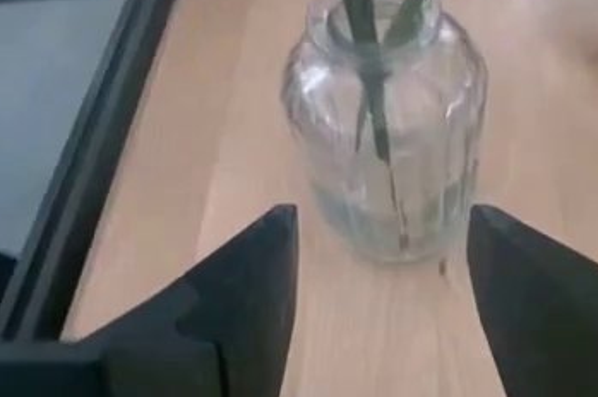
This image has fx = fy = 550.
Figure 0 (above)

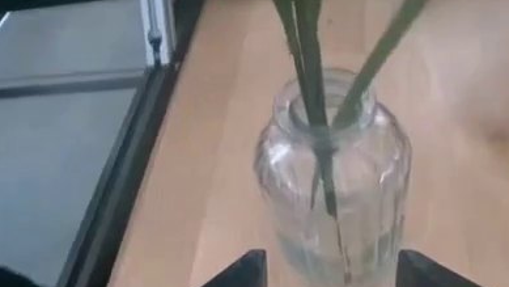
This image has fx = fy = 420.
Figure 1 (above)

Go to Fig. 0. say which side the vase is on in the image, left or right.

Right.

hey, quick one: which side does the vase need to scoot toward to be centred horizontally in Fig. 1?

Left.

